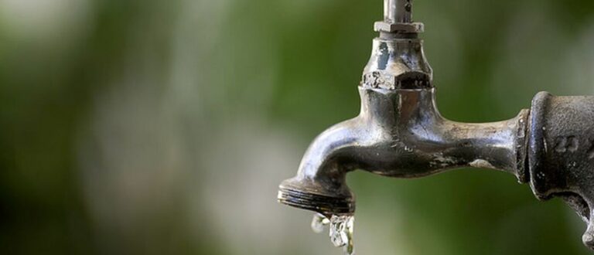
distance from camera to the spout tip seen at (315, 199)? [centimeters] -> 41.9 cm
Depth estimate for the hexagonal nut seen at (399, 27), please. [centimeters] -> 40.6 cm
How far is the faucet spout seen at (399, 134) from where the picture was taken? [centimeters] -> 41.1 cm
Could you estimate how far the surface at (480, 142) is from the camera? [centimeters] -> 39.9 cm
